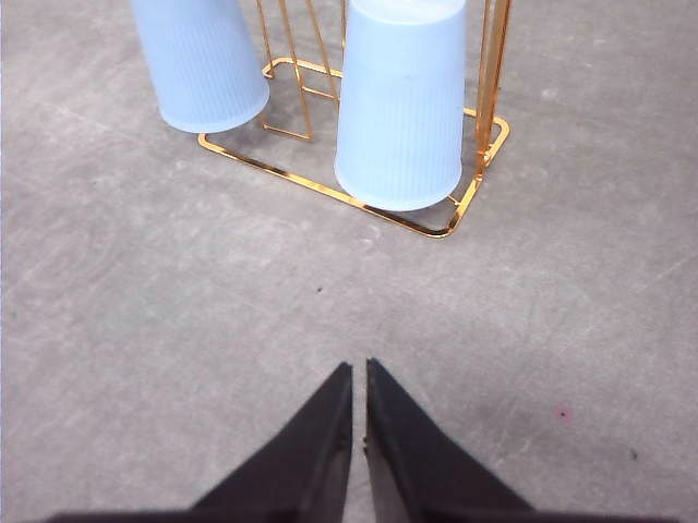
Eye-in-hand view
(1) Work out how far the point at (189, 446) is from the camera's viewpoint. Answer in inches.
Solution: ~10.6 in
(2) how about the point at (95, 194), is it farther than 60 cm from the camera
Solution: no
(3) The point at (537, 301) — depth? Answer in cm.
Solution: ~30.2 cm
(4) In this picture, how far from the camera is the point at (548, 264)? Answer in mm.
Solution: ~316 mm
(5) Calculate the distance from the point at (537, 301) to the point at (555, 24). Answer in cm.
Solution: ~30.3 cm
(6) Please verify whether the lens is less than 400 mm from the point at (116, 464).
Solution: yes
